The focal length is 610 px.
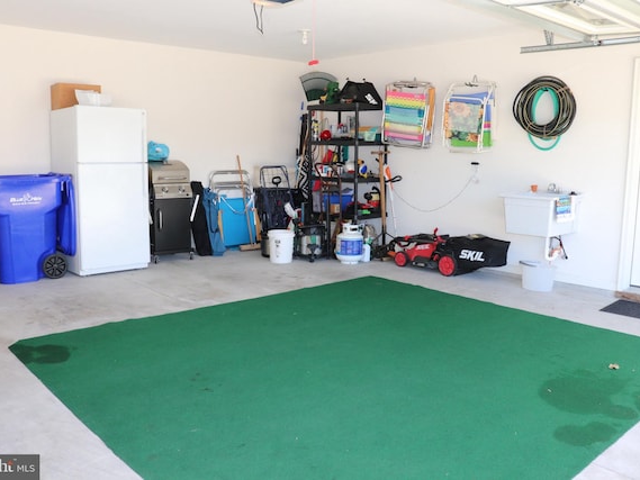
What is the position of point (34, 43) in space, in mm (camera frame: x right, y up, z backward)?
(-3182, 2192, -6779)

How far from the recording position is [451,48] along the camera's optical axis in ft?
24.1

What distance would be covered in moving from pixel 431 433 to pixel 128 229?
15.5ft

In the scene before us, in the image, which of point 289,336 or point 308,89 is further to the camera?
point 308,89

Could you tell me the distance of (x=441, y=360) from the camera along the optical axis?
4173mm

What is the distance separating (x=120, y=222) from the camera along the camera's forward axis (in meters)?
6.75

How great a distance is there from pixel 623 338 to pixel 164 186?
5229mm

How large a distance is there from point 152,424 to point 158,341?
139cm

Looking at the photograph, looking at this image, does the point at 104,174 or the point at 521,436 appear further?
the point at 104,174

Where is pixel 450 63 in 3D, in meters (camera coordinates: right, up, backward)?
(1.59, 2.15, -7.39)

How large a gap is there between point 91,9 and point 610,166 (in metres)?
5.37

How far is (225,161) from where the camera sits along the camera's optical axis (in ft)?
28.2

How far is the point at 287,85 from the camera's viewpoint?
9.13m

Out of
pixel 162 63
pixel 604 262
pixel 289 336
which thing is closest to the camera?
pixel 289 336

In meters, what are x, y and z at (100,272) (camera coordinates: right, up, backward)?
(-2.41, -0.36, -6.70)

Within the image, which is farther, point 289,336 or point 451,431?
point 289,336

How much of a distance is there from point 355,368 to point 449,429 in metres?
0.99

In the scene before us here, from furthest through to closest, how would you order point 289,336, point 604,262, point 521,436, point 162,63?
1. point 162,63
2. point 604,262
3. point 289,336
4. point 521,436

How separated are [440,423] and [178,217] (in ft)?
16.7

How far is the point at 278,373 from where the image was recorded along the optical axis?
3.90 meters

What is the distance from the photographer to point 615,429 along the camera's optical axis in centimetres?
318

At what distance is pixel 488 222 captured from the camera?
7248mm

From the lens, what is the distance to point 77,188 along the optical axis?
6445 mm
